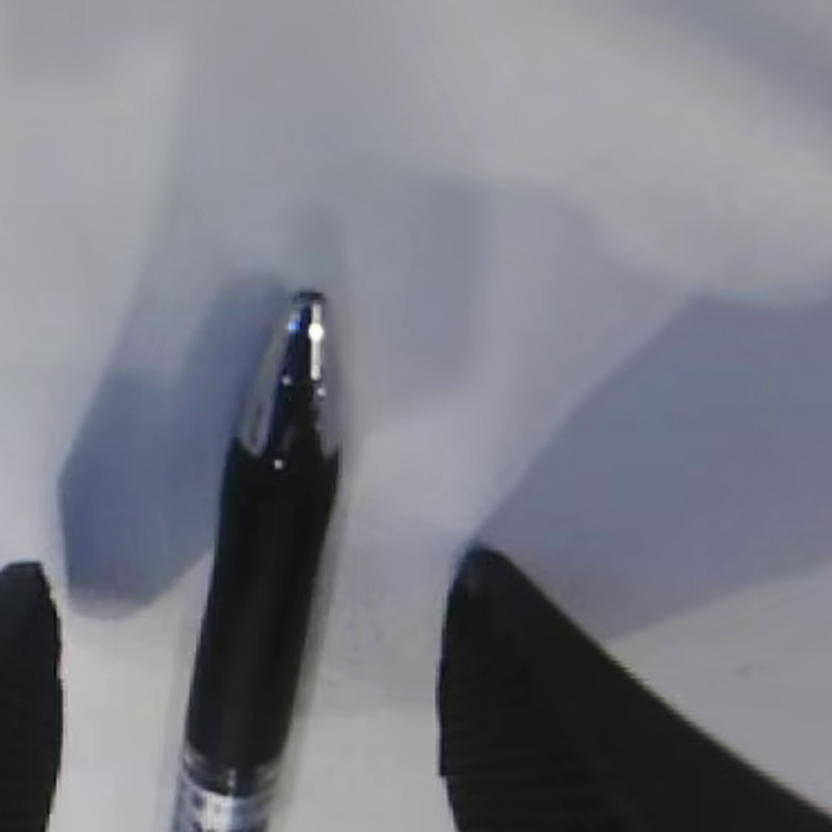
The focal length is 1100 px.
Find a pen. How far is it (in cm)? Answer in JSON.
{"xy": [280, 474], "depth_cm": 10.7}
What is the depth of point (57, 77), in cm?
10.4
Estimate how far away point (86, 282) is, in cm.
11.2
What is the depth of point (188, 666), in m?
0.131
